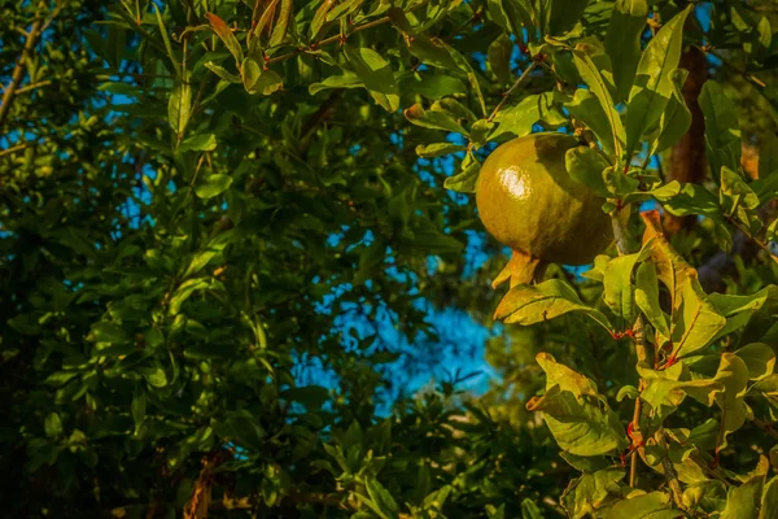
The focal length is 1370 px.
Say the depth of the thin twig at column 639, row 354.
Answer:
67.4 cm
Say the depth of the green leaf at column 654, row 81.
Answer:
67.0 cm
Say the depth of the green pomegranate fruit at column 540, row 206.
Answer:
72.1 cm
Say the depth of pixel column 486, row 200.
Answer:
74.2 cm
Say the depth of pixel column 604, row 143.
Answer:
68.8 cm
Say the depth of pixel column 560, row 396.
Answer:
66.1 cm
